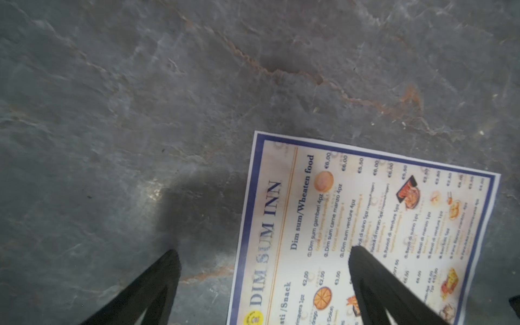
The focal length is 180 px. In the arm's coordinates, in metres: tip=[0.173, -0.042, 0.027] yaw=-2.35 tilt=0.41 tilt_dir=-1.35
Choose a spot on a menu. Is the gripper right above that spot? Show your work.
Menu: pixel (333, 197)
Spot straight below the gripper: (255, 240)
Gap right in the image ≈ 0.051 m
Gap up in the image ≈ 0.022 m
Image right, in the arm's axes = (cos(yaw), sin(yaw)) = (cos(-2.35), sin(-2.35)) = (-0.703, -0.711)
Image up, in the arm's axes = (-sin(yaw), cos(yaw)) = (0.711, -0.703)
Move = gap right × image right + gap up × image up = 0.051 × (-0.703, -0.711) + 0.022 × (0.711, -0.703) = (-0.020, -0.052) m
New position = tip + move = (0.173, -0.042) + (-0.020, -0.052) = (0.153, -0.094) m
Distance to move = √((-0.020)² + (-0.052)²) = 0.056 m
Lined up (within 0.02 m)? 0.056 ≥ 0.02, so no
